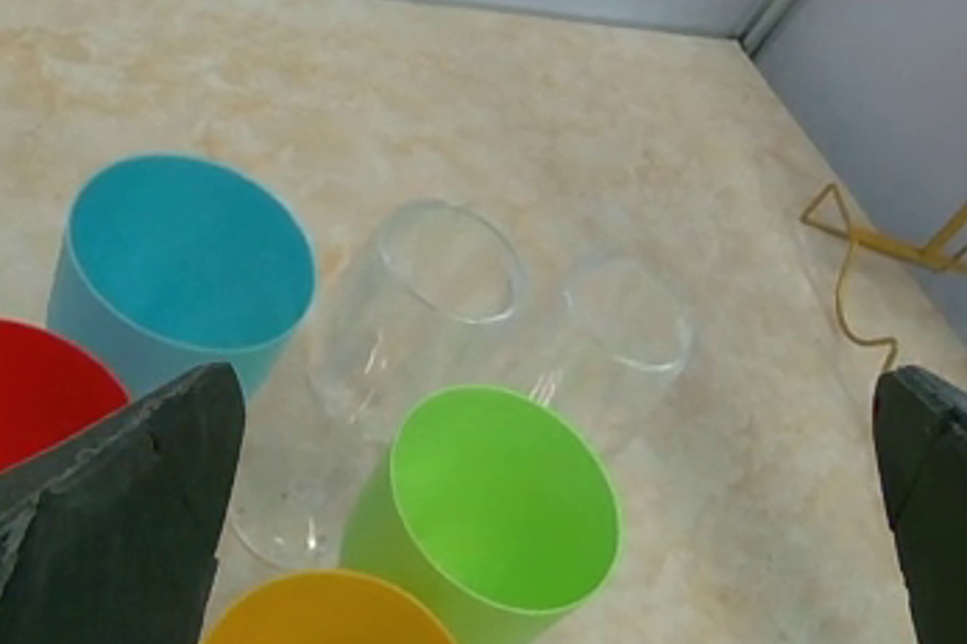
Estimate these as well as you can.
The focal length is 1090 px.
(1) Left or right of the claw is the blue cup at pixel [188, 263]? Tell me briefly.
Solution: Left.
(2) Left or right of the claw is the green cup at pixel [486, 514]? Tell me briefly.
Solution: Left.
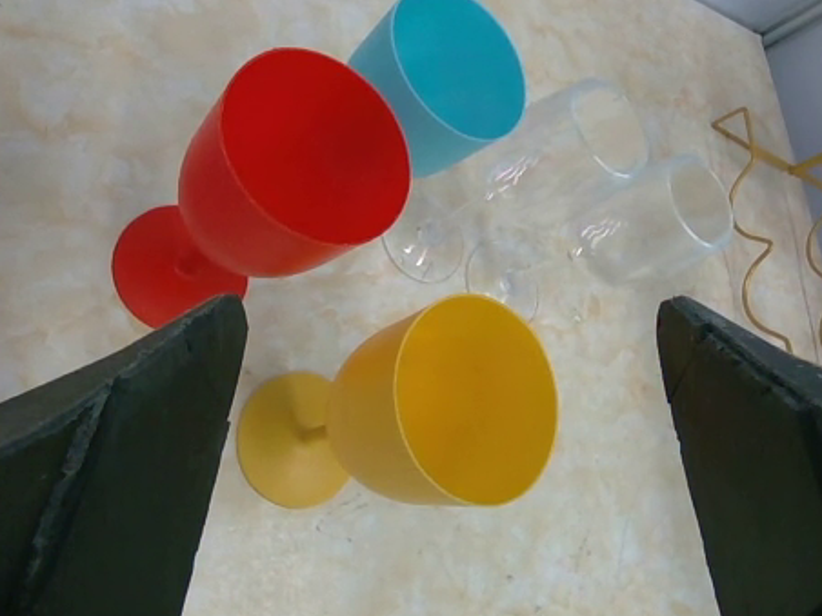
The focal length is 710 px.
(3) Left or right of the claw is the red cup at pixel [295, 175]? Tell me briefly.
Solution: Left.
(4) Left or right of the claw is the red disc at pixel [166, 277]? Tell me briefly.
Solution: Left.
